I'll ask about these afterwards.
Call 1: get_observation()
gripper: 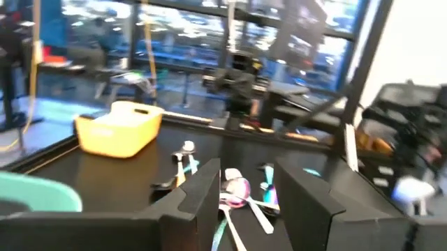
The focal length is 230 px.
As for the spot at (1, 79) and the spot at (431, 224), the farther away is the spot at (1, 79).
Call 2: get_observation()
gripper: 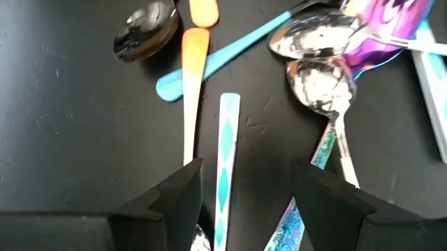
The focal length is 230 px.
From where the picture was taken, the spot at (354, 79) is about 0.13 m away.
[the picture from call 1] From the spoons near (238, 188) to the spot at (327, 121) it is 0.74 m.
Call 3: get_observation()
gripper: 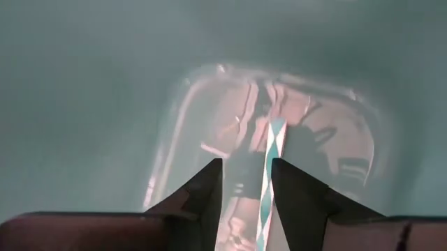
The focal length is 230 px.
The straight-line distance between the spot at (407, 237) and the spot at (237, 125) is 0.14 m.
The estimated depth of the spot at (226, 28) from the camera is 0.18 m.
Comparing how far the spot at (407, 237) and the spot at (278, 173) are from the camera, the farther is the spot at (278, 173).
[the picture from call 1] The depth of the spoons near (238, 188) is 0.41 m.
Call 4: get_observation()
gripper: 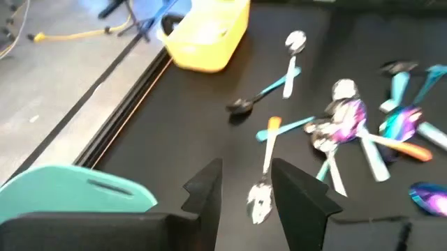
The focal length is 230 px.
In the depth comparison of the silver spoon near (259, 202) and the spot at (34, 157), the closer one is the silver spoon near (259, 202).
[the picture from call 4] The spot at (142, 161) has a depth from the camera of 0.37 m.
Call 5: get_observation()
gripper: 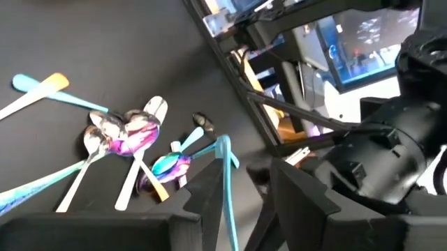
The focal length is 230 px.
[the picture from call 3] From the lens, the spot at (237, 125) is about 0.17 m away.
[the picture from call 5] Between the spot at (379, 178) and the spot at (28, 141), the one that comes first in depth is the spot at (379, 178).
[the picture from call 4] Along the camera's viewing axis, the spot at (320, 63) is 0.44 m out.
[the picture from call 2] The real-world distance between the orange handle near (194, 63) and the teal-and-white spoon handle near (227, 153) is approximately 0.06 m.
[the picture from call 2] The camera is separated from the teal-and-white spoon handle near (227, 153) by 0.14 m.
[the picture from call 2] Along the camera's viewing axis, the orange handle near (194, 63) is 0.14 m out.
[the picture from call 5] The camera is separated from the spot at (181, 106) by 0.43 m.
